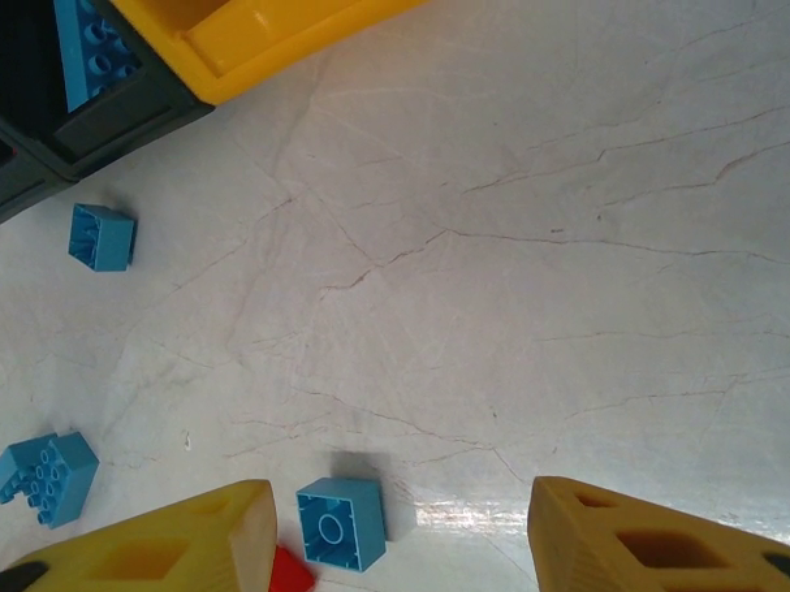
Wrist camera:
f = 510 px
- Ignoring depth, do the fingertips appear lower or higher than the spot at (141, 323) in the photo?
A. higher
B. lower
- B
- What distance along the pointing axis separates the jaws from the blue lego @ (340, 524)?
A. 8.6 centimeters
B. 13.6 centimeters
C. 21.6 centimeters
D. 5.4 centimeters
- A
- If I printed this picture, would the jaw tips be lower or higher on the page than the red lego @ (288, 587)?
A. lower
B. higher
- B
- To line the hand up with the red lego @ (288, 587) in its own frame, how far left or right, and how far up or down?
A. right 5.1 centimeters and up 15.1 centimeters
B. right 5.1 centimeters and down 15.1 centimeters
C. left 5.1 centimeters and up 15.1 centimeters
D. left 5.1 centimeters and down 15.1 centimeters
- D
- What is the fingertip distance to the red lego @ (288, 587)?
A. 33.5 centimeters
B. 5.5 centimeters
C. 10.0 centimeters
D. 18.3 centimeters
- D
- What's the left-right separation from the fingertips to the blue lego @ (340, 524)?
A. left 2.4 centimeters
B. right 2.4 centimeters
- A
